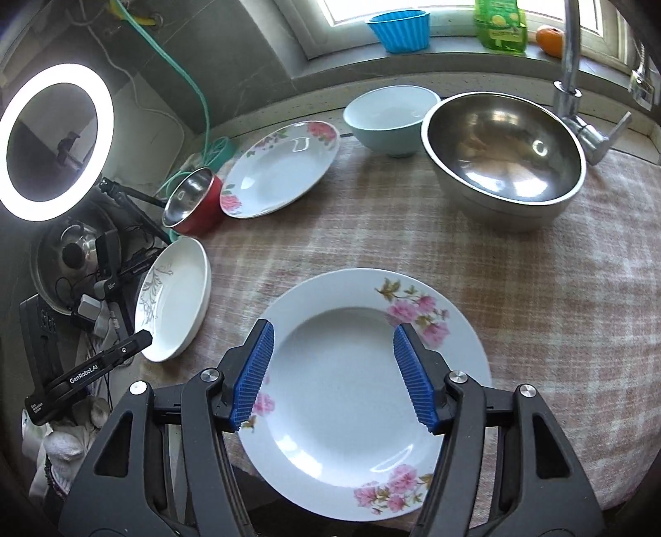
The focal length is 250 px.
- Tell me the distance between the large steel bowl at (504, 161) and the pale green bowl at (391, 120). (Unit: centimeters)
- Approx. 14.9 cm
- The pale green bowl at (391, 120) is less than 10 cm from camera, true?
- Nope
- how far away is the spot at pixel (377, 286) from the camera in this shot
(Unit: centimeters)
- Approx. 19.0 cm
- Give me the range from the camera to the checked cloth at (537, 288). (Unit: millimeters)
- Approx. 156 mm
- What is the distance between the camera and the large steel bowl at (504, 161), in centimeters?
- Approx. 17.5 cm
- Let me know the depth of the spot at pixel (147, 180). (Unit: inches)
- Approx. 19.0 in
